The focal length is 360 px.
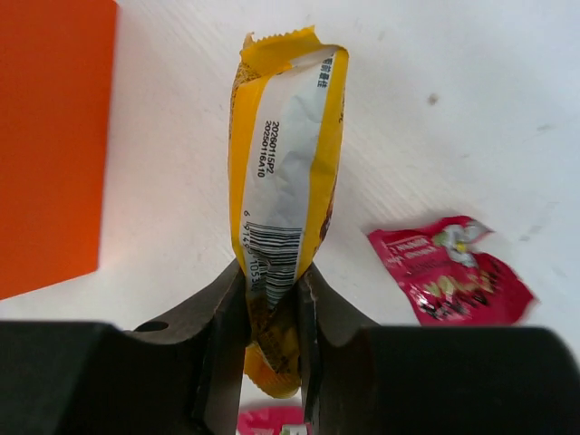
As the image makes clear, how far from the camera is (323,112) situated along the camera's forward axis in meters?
0.091

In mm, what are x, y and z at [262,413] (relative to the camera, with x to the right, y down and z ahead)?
(-22, 147, 272)

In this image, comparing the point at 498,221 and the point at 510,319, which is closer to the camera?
the point at 510,319

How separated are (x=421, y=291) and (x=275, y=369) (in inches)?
6.43

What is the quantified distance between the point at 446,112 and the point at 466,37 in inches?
2.00

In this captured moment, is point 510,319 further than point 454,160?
No

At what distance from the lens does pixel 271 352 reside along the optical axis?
0.116 m

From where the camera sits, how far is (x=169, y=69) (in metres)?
0.268

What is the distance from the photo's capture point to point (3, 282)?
8.33 inches

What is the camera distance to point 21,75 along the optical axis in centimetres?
19.9

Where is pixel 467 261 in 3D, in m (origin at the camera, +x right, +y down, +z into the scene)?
(0.113, 0.025, 0.226)

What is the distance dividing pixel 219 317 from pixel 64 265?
23.1 cm

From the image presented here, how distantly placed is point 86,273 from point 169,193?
93 mm

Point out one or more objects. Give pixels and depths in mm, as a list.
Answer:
- white barcoded back panel [285, 172]: 95 mm

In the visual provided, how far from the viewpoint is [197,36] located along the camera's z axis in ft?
0.863

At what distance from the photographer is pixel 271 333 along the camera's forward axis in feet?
0.374

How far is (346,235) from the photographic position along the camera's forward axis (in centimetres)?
26.0

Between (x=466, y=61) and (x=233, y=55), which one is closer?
(x=466, y=61)
